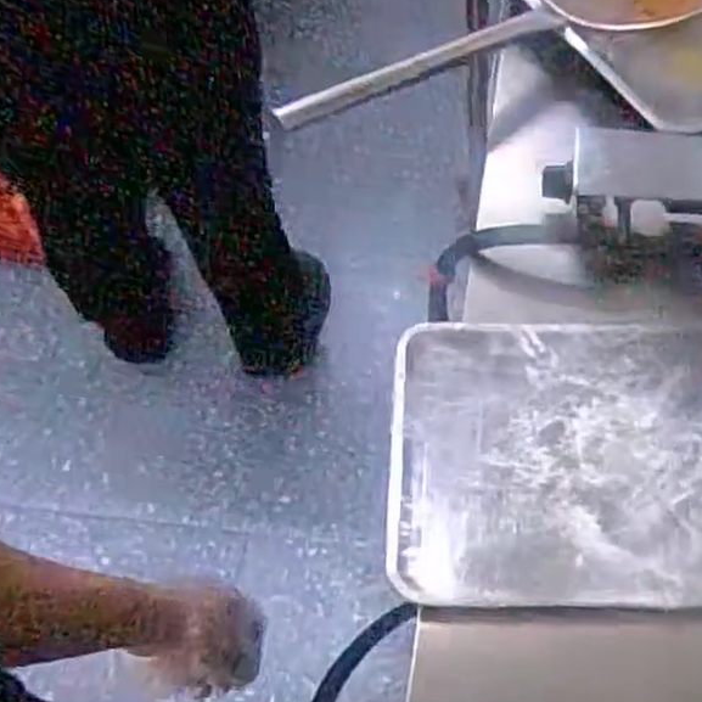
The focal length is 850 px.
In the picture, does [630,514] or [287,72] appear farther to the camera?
[287,72]

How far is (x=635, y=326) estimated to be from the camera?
0.736 metres

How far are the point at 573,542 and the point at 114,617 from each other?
1.150 ft

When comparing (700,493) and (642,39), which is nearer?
(700,493)

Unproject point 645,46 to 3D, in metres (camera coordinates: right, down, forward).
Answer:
(0.378, -0.392, 1.032)

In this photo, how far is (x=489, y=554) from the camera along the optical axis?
25.40 inches

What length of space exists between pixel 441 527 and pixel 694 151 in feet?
1.417

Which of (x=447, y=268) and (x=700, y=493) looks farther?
(x=447, y=268)

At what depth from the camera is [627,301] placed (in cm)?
76.8

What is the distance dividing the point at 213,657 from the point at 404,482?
223 mm

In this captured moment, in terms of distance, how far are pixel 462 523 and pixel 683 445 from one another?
0.194 metres

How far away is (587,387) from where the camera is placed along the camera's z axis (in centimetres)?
70.1

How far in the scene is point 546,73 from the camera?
915 mm

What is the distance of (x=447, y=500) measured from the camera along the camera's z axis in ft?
2.184

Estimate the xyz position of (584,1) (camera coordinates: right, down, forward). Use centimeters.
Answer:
(29.6, -44.5, 102.6)

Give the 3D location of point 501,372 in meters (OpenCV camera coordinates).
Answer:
(0.130, 0.019, 0.718)

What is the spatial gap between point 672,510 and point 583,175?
325mm

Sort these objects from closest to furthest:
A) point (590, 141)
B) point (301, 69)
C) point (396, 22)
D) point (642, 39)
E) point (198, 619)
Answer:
1. point (198, 619)
2. point (590, 141)
3. point (642, 39)
4. point (396, 22)
5. point (301, 69)

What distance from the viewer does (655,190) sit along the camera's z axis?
762 mm

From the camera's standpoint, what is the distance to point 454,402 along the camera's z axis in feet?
2.303

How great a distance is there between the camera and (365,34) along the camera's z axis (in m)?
1.222

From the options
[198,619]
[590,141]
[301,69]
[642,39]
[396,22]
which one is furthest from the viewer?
[301,69]

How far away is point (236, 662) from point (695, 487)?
40.8 cm
